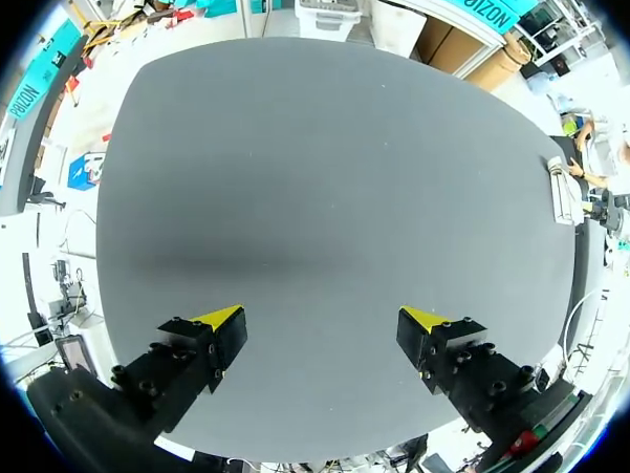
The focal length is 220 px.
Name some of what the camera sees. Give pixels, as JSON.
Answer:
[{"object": "bag", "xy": [562, 194]}]

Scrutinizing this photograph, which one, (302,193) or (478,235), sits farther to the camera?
(478,235)

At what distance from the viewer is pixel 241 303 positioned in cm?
23.4

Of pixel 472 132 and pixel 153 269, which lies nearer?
pixel 153 269

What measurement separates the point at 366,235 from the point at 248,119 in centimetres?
20.1

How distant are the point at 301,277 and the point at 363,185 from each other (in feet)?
0.417

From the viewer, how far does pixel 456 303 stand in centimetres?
26.3

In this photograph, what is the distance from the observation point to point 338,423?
0.243 meters

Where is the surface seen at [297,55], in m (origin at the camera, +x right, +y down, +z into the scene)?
(-0.029, -0.266, 0.246)

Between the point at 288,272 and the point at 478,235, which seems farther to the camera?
the point at 478,235

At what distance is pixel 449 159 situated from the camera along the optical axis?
26.6 centimetres

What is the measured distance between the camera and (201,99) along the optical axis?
9.09 inches

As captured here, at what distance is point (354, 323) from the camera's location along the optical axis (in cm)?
24.7

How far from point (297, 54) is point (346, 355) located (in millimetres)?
421

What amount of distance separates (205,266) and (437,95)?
42.0 cm

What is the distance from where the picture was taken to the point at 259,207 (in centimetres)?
23.8

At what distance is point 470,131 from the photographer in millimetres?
274

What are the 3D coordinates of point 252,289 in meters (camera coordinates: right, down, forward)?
(-0.070, 0.059, 0.235)
